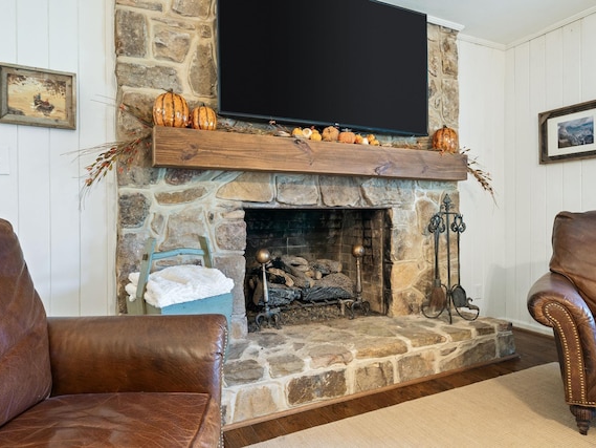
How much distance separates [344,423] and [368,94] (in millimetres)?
2012

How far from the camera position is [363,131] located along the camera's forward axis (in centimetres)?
264

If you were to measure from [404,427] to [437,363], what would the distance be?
0.68 m

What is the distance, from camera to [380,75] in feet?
8.63

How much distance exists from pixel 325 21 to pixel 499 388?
2.43 metres

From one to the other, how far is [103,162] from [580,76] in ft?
11.1

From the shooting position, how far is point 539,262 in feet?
10.1

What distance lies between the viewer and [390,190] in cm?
271

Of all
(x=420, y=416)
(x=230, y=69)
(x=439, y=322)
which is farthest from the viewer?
(x=439, y=322)

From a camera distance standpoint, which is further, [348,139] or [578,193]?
[578,193]

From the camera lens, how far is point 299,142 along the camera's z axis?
2199 mm

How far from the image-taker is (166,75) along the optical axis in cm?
210

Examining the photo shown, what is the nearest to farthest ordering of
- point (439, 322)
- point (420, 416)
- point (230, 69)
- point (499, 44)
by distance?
point (420, 416) < point (230, 69) < point (439, 322) < point (499, 44)

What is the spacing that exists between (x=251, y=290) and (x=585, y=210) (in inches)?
101

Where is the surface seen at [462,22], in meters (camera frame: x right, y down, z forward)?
(1.29, -1.58, 2.94)

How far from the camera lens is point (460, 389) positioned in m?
2.08

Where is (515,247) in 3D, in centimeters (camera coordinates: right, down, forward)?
(191, 20, 327)

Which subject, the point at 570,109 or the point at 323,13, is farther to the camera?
the point at 570,109

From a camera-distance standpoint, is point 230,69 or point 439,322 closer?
point 230,69

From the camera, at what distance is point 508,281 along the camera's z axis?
10.9 ft

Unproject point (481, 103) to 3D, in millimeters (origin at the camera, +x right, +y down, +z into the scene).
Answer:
(1592, -1045, 3251)

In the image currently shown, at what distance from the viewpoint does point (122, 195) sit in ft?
6.57

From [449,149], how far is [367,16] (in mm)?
1097
